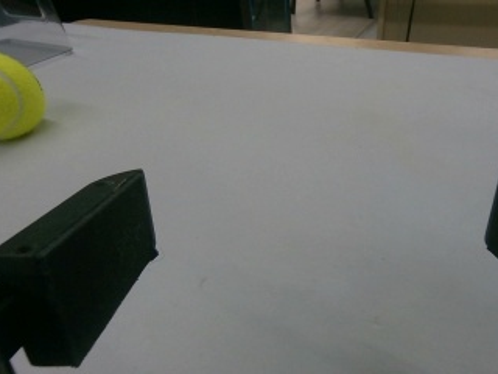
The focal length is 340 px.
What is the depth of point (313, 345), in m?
0.131
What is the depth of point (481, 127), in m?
0.238
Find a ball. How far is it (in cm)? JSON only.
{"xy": [2, 94], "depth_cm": 24.0}
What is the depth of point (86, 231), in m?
0.062
